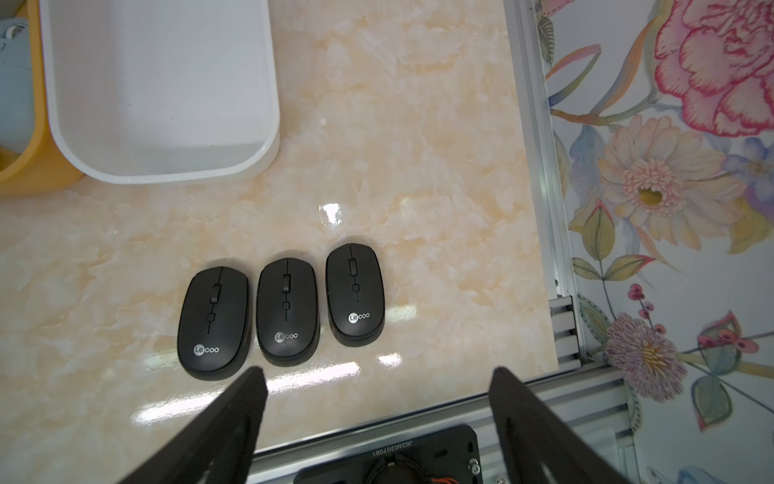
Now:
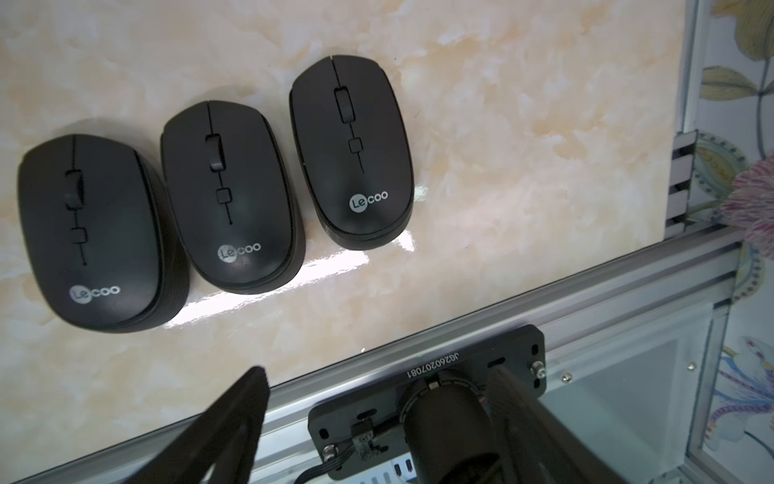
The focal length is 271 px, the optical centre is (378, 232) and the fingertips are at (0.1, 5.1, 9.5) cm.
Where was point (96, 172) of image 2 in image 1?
[228, 286]
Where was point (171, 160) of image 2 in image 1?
[264, 284]
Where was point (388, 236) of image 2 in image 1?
[367, 339]
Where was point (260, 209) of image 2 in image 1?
[301, 314]
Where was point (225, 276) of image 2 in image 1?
[274, 350]
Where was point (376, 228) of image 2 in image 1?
[361, 333]
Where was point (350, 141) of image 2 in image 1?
[353, 285]
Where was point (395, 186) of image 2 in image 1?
[374, 310]
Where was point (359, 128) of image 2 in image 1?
[358, 279]
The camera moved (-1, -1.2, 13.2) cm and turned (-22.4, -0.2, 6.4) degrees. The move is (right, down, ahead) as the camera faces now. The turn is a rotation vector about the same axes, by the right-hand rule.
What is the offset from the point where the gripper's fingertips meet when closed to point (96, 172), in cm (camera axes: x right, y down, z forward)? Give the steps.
In image 1: (228, 286)
Lens distortion: small
With the camera's turn undone = (228, 286) rotated by (22.4, 0.2, -6.4) degrees = (232, 195)
Shift in x = 232 - 96 = 136 px
Pixels from centre = 232 - 378 = -146 px
Depth = (focal length * move right - pixels from centre * move ahead) / shift = (271 * (-1) - (-146) * 13.2) / 136 = (-271 - (-1927.2)) / 136 = 1656.2 / 136 = 12.2 cm
Right of the camera ≈ -12.7 cm
Down from the camera ≈ -2.5 cm
From the fingertips = (right, down, depth) - fingertips = (-12.7, -2.5, 12.2) - (0.1, 5.1, 9.5) = (-12.8, -7.6, 2.7) cm
Is that point where the fingertips would close? no
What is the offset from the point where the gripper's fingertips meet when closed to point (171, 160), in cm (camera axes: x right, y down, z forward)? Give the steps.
In image 1: (264, 284)
Lens distortion: small
With the camera's turn undone = (264, 284) rotated by (22.4, 0.2, -6.4) degrees = (266, 189)
Shift in x = 266 - 171 = 95 px
Pixels from centre = 266 - 378 = -112 px
Depth = (focal length * move right - pixels from centre * move ahead) / shift = (271 * (-1) - (-112) * 13.2) / 95 = (-271 - (-1478.4)) / 95 = 1207.4 / 95 = 12.7 cm
Right of the camera ≈ -9.7 cm
Down from the camera ≈ -3.1 cm
From the fingertips = (right, down, depth) - fingertips = (-9.7, -3.1, 12.7) - (0.1, 5.1, 9.5) = (-9.8, -8.2, 3.2) cm
Is that point where the fingertips would close? no
